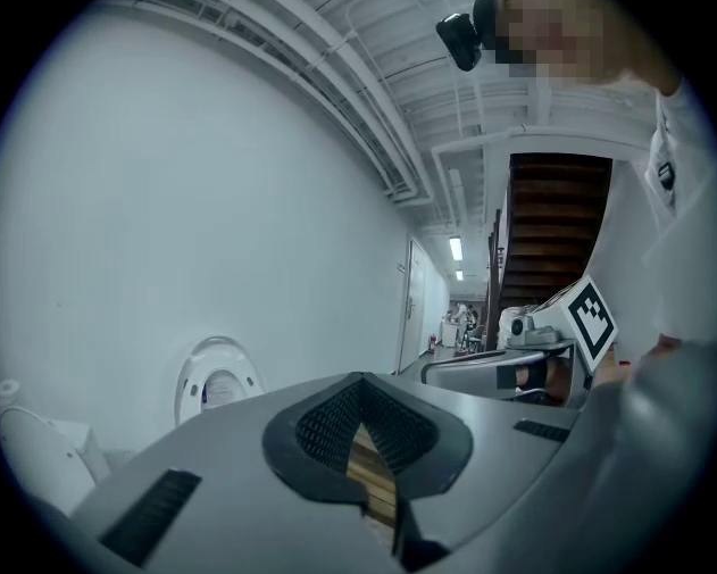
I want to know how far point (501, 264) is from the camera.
2.27 m
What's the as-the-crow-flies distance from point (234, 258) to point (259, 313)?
0.29 m
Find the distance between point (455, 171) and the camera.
1.42 m
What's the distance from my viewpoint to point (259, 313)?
0.79 m
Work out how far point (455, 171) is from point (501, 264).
1.77 m
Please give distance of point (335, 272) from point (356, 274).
0.25 m
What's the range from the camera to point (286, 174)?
0.87 m
